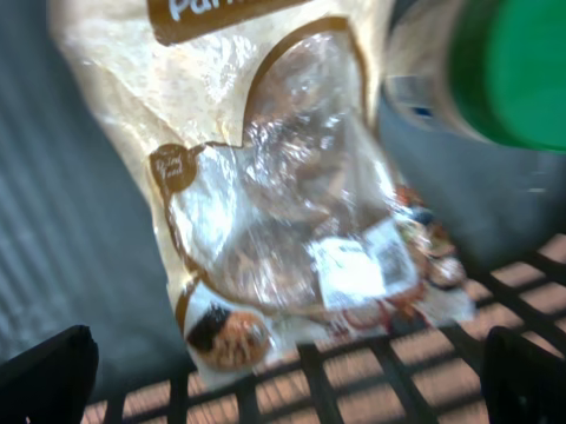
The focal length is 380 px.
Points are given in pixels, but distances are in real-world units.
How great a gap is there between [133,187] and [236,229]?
5.7 centimetres

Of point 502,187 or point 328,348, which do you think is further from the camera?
point 502,187

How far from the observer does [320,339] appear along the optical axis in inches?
7.85

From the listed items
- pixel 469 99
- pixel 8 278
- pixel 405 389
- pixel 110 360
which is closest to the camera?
pixel 469 99

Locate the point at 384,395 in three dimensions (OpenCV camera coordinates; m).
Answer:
(0.045, 0.082, 0.171)

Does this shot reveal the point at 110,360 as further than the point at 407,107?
Yes

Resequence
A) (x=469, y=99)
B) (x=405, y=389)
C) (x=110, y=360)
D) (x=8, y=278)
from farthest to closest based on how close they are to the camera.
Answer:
(x=110, y=360) > (x=8, y=278) > (x=405, y=389) > (x=469, y=99)

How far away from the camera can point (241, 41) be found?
0.154m

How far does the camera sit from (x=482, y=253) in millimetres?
231

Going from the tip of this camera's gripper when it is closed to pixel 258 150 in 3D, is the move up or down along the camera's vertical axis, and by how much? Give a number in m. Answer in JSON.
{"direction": "up", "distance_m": 0.062}

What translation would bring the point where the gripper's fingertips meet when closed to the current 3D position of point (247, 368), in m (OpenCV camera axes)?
(-0.016, 0.048, 0.105)

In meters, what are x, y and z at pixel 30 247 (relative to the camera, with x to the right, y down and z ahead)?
(-0.131, 0.019, 0.194)

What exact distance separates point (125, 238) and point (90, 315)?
50 millimetres

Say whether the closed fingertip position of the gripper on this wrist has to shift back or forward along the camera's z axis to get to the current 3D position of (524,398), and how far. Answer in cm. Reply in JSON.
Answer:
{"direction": "back", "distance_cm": 2.7}

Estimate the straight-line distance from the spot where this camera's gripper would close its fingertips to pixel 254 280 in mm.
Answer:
98

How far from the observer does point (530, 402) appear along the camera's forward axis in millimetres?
67

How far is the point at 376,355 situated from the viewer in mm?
190

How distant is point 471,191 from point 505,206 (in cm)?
2.5

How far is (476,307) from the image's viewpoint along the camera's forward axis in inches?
7.97

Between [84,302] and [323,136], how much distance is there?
156 millimetres

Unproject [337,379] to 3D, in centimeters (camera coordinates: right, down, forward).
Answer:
(2.6, 8.1, 18.4)

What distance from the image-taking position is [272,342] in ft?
0.654

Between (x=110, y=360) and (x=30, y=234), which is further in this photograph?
(x=110, y=360)

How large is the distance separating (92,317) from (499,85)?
0.218 meters

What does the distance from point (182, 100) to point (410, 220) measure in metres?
0.120

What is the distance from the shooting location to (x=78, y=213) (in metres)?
0.192

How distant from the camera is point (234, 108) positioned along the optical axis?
0.550ft
